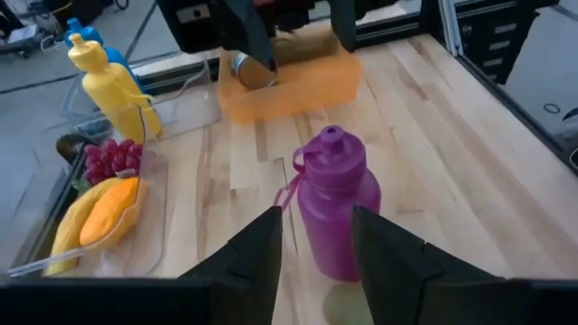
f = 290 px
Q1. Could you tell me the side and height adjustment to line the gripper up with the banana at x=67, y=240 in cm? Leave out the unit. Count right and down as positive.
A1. -30.9, +17.0

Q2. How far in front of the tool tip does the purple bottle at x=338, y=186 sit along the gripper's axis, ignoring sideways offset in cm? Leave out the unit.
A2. 9.5

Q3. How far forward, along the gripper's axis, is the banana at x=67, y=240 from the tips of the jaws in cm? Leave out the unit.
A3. 22.9

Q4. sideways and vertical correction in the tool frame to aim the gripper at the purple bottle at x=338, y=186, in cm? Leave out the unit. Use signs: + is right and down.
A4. +2.3, +3.0

